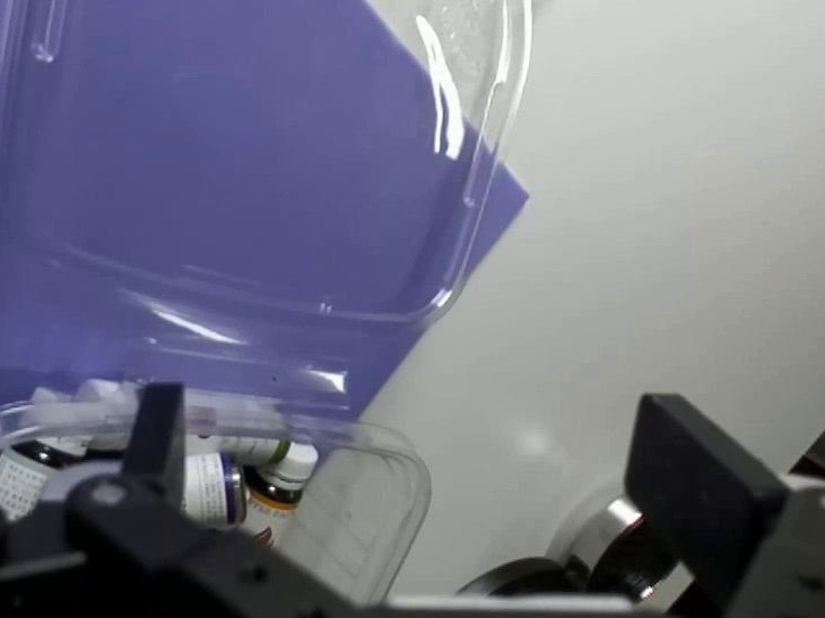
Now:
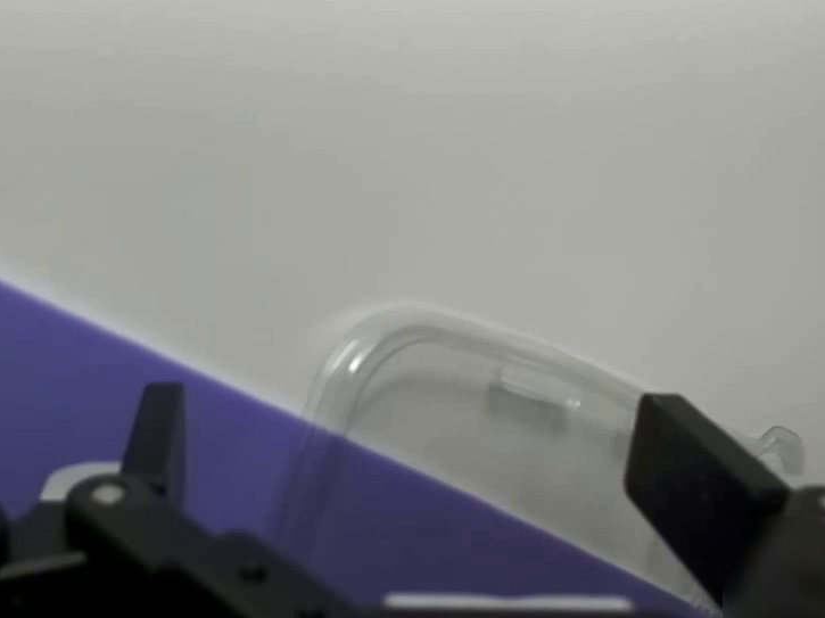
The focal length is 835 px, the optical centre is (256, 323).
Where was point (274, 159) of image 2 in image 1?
out of view
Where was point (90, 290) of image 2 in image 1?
out of view
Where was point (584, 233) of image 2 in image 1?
out of view
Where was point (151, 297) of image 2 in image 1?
out of view
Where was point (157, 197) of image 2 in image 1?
out of view
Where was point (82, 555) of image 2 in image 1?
on the gripper
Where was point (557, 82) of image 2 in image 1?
out of view
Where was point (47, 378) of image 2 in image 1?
out of view
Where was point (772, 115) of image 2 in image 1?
out of view
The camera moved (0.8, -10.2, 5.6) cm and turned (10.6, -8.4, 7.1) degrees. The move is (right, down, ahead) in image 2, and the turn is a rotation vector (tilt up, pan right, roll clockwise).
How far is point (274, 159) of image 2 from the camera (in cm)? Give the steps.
In image 1: out of view, so can't triangulate
Estimated depth ≈ 16.8 cm
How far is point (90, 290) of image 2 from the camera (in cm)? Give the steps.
In image 1: out of view, so can't triangulate
Estimated depth ≈ 15.9 cm
